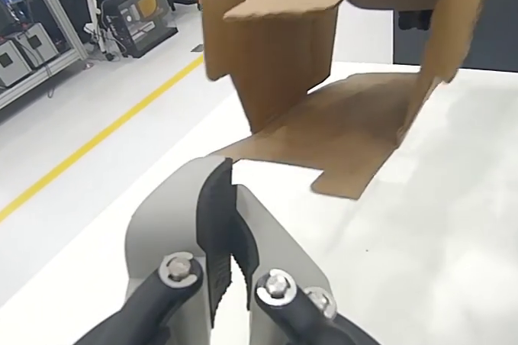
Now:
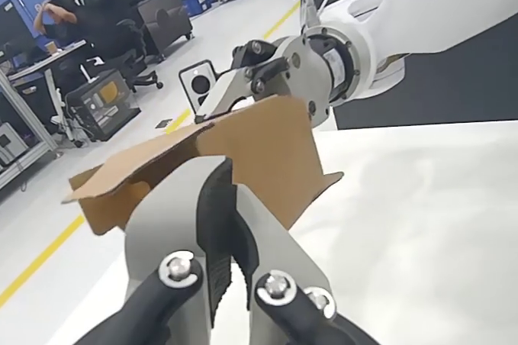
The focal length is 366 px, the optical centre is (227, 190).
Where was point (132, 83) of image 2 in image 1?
[172, 0]
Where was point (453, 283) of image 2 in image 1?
out of view
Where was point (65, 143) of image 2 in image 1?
[97, 54]
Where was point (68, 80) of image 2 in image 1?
out of view
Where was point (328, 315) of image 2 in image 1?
on the gripper
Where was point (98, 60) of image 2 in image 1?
out of view
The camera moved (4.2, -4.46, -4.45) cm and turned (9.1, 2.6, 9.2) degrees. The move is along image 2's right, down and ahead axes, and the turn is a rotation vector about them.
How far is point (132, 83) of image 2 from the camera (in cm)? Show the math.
Same point in image 1: (172, 0)
Lens distortion: small
With the camera's turn undone = (172, 0) rotated by (-9.1, -2.6, -9.2) degrees = (135, 79)
Parallax in y = 79 - 83 = -4 px, too small to triangulate
Depth ≈ 359.8 cm
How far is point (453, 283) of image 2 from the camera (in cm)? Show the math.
Same point in image 1: out of view, so can't triangulate
Depth ≈ 34.7 cm
